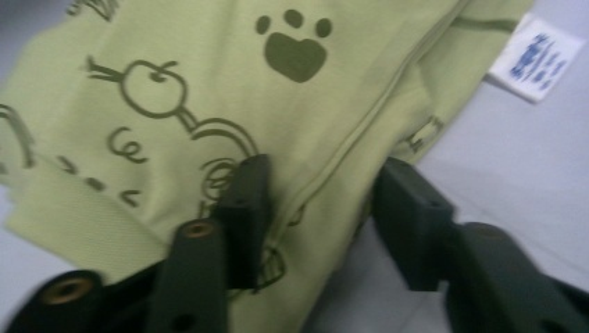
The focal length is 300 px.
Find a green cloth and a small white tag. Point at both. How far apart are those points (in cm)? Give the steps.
Green cloth: pixel (166, 88), depth ≈ 10.2 cm
Small white tag: pixel (541, 52), depth ≈ 10.7 cm
Gap in the image plane ≈ 13.2 cm
Depth gap = 10.7 − 10.2 = 0.5 cm
Total distance = √(gap in the image plane² + depth gap²) = √(13.2² + 0.5²) = 13.2 cm
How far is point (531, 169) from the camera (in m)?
0.103
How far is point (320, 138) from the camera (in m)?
0.097
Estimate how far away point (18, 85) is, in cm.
11.1
